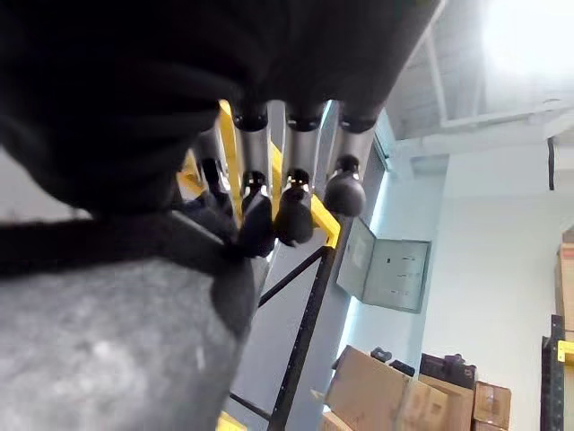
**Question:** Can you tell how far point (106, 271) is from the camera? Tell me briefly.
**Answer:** I'd estimate 73mm.

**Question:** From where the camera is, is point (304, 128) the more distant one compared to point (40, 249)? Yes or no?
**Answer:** yes

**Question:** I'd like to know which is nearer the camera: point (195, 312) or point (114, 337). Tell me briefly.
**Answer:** Point (114, 337) sits closer.

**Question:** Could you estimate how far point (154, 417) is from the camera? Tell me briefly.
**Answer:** Estimated at 84mm.

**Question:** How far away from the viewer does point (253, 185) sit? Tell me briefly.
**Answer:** I'd estimate 161mm.

